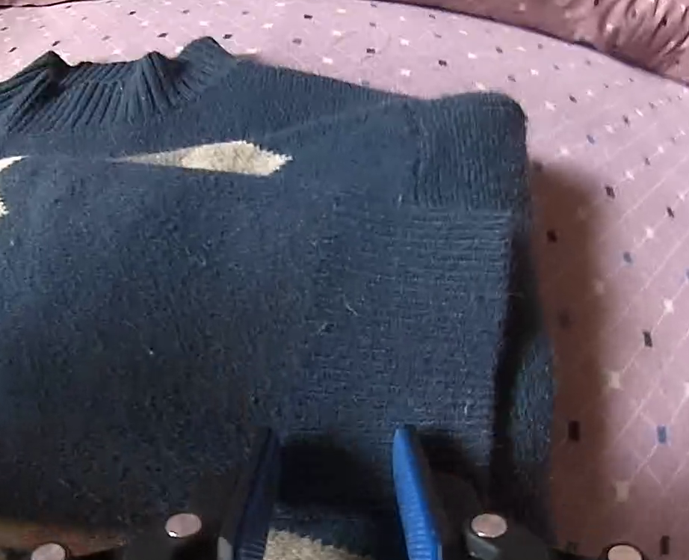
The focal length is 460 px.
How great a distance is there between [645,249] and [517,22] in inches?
11.24

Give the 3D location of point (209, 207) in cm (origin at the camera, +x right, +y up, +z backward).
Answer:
(-4.9, 2.7, -16.2)

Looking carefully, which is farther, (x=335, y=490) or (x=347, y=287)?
(x=347, y=287)

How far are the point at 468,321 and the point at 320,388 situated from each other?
0.157 ft

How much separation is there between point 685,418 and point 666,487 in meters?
0.040

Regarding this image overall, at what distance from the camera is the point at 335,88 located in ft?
0.769

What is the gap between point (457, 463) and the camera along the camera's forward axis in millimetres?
115

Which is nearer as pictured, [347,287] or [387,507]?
[387,507]

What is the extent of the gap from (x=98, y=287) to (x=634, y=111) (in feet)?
1.337

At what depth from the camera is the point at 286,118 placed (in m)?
0.220

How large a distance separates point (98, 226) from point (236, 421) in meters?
0.093

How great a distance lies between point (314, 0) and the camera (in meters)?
0.358

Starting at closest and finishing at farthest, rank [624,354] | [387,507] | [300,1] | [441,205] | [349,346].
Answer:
[387,507]
[349,346]
[441,205]
[624,354]
[300,1]

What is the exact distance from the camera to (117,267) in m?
0.147

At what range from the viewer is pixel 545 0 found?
359 millimetres

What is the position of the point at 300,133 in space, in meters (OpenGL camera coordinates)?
(-0.020, 0.067, -0.202)

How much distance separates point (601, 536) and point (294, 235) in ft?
0.542

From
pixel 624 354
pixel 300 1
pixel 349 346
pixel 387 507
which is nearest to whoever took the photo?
pixel 387 507

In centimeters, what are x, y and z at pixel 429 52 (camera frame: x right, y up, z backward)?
(6.4, 17.2, -31.4)

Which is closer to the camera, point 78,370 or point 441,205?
point 78,370

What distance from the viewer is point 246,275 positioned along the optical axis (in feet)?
0.482

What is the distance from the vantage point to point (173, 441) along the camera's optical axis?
11.6cm

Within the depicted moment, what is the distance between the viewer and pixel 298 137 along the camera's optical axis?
0.653 ft
